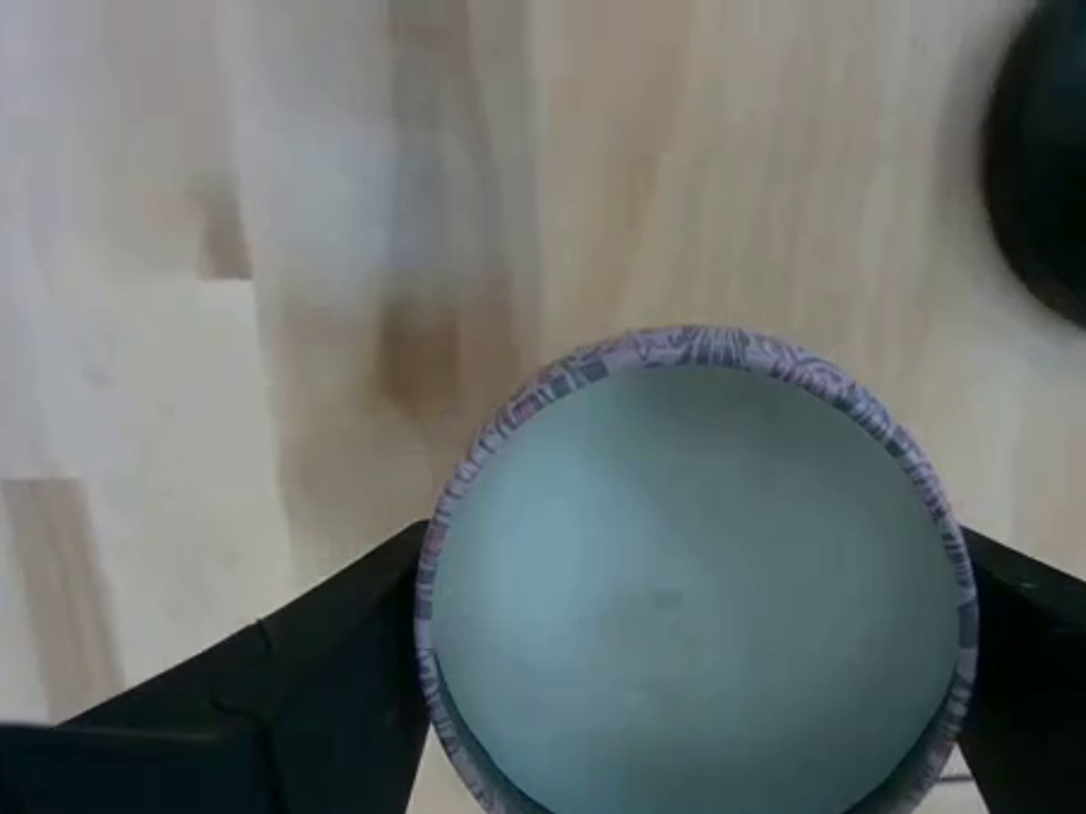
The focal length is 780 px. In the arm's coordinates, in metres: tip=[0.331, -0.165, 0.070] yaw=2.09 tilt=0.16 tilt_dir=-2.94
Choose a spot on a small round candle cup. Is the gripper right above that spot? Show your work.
Small round candle cup: at (693, 599)
Going straight down, the gripper lands at: (697, 565)
Offset right in the image ≈ -0.003 m
Offset up in the image ≈ 0.002 m
Image right, in the arm's axes = (cos(yaw), sin(yaw)) = (cos(2.09), sin(2.09)) = (-0.496, 0.868)
Image up, in the arm's axes = (-sin(yaw), cos(yaw)) = (-0.868, -0.496)
Move = offset right × image right + offset up × image up = -0.003 × (-0.496, 0.868) + 0.002 × (-0.868, -0.496) = (0.000, -0.004) m
Target = tip + move = (0.331, -0.165) + (0.000, -0.004) = (0.331, -0.169) m
Length of the move = √(0.000² + (-0.004)²) = 0.004 m
Lined up (within 0.02 m)? 0.004 < 0.02, so yes
